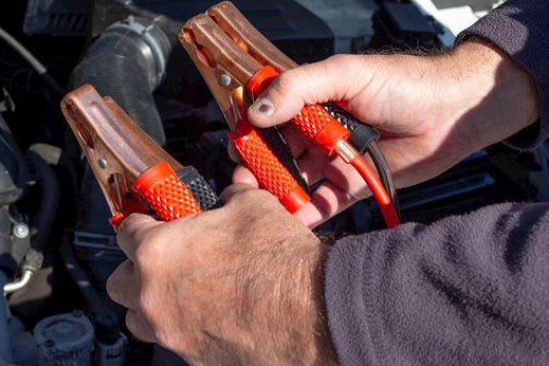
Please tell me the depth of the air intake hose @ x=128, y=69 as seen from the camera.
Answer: about 50.8 inches
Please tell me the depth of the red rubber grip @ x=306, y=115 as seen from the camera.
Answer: about 37.9 inches
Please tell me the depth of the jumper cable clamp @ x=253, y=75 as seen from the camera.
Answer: about 38.1 inches
